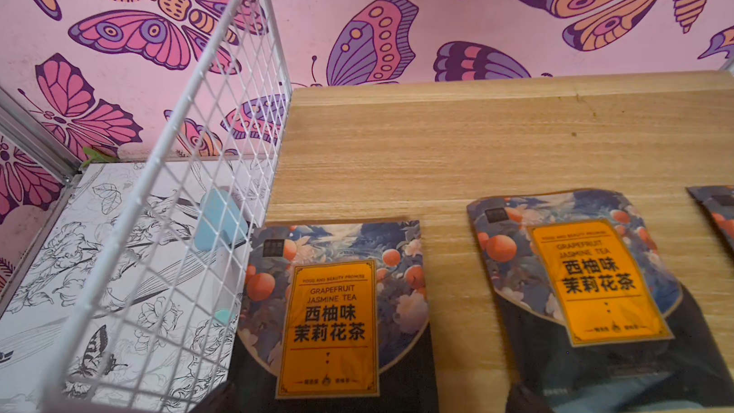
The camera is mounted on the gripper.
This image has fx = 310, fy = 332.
| depth of the tea bags seen at (x=602, y=289) (centimeters) | 12.7 |
| the tea bags seen at (x=602, y=289) grip opening (centimeters) | 7.6 |
